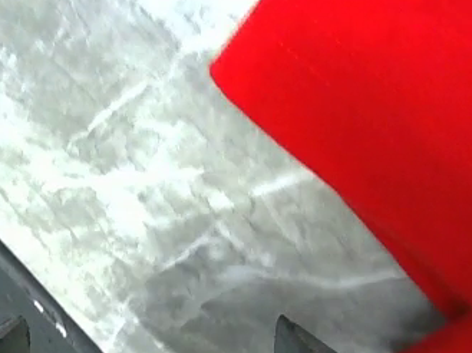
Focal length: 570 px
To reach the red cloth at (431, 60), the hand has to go right.
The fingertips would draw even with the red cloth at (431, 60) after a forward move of 1.6 centimetres.
